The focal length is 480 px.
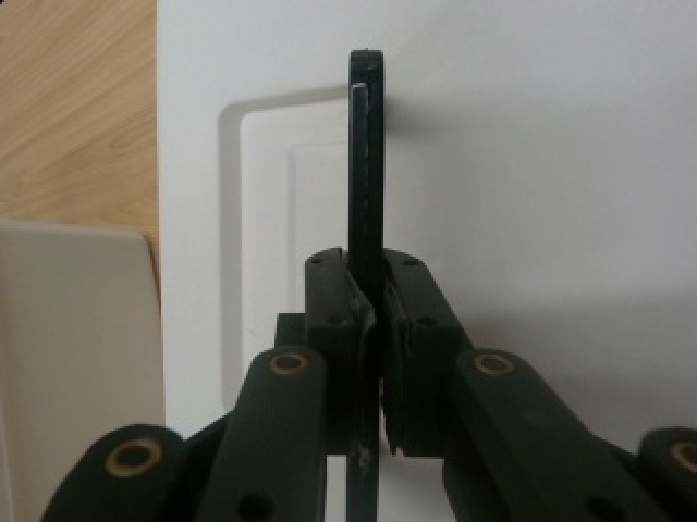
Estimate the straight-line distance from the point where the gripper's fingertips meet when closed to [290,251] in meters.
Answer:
0.044

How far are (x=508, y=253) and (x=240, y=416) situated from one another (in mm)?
75

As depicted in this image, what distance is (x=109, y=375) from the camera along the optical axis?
28.6 cm

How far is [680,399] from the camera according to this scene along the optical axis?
95 millimetres

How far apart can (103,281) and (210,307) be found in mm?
171

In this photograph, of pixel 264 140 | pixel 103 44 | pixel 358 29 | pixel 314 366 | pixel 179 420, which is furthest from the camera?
pixel 103 44

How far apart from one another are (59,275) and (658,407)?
0.295 metres

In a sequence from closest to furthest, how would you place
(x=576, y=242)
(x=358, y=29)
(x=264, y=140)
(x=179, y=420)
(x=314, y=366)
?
(x=314, y=366) → (x=576, y=242) → (x=358, y=29) → (x=264, y=140) → (x=179, y=420)

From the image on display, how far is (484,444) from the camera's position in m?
0.061

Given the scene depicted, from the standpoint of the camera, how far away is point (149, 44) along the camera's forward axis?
1.125 feet

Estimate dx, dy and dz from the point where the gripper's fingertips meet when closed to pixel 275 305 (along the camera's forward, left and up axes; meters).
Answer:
(0.047, 0.027, -0.009)

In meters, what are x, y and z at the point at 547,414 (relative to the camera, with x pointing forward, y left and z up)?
(0.061, -0.025, -0.019)

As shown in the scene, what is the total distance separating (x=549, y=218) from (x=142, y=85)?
338mm

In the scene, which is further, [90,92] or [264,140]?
[90,92]

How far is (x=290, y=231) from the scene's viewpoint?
0.149 metres

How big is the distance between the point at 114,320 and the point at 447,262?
9.88 inches

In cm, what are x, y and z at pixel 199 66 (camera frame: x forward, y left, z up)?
(15.8, 5.1, 6.7)

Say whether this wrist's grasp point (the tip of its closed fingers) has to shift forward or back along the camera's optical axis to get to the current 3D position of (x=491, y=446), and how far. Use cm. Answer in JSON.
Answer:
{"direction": "back", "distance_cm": 5.3}

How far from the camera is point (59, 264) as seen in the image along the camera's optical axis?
27.5cm

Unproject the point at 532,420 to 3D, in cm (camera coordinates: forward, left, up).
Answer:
(6.0, -2.3, -2.0)

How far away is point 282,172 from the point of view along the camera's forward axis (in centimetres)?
14.7

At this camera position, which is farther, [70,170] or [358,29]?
[70,170]

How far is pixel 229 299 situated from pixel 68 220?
316 mm

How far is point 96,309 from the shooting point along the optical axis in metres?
0.289

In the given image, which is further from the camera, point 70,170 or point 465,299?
point 70,170

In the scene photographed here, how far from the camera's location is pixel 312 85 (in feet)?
0.433

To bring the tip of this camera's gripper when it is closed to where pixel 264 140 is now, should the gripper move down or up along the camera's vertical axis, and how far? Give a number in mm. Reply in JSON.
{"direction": "up", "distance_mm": 45}
